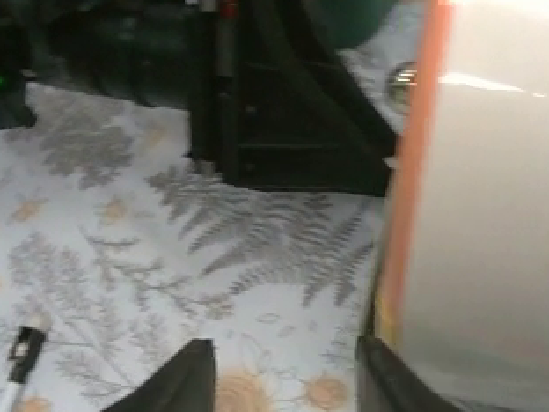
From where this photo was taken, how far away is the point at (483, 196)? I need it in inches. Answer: 6.5 inches
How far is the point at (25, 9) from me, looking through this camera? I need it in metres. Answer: 0.318 metres
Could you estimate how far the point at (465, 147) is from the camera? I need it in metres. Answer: 0.162 metres
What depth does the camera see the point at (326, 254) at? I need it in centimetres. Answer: 40.7 centimetres
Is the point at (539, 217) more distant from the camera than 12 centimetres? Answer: yes
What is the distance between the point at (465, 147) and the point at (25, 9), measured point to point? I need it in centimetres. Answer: 23.2 centimetres
